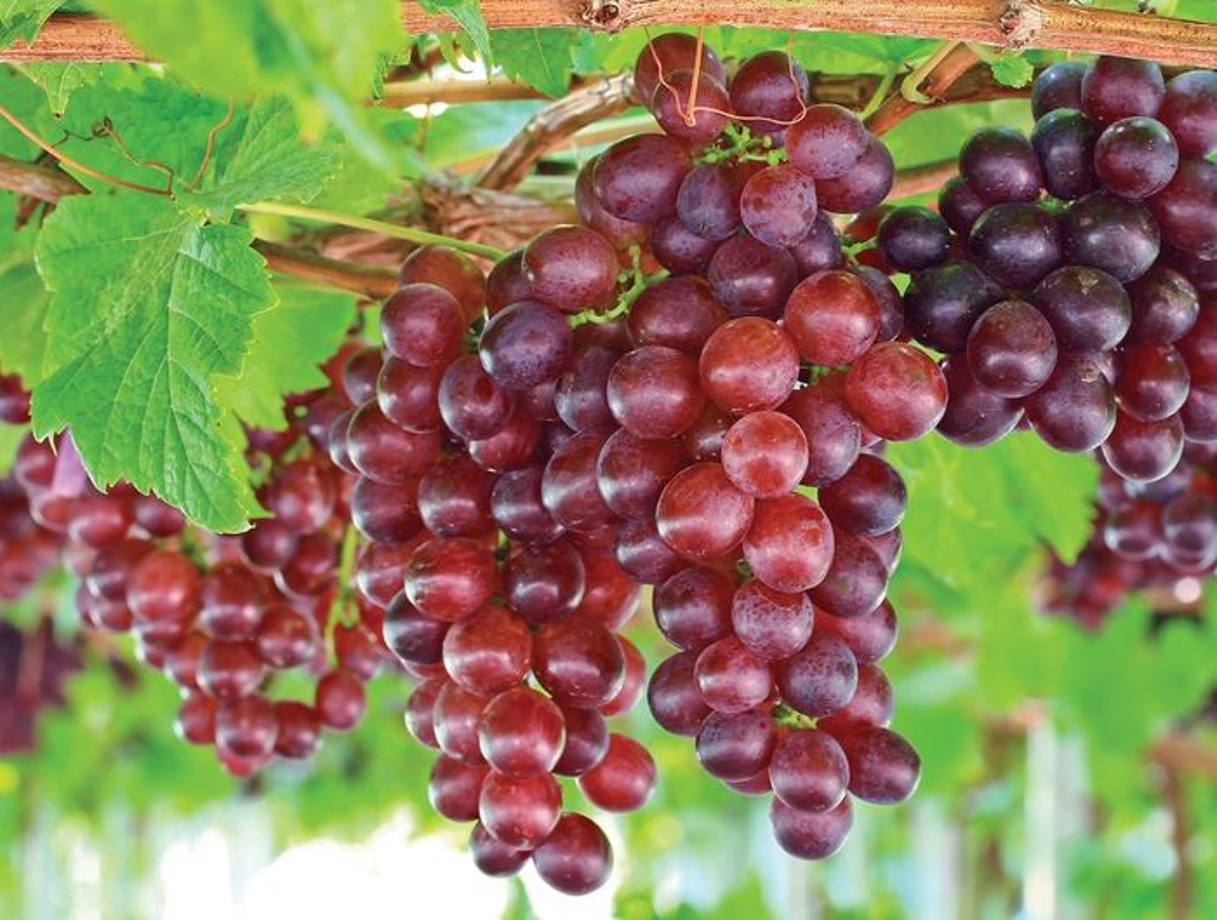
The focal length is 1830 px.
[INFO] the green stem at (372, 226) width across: 0.3 cm
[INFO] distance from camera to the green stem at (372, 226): 47.5 cm
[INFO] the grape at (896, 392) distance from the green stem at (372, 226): 15.6 cm
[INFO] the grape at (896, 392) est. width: 2.2 cm
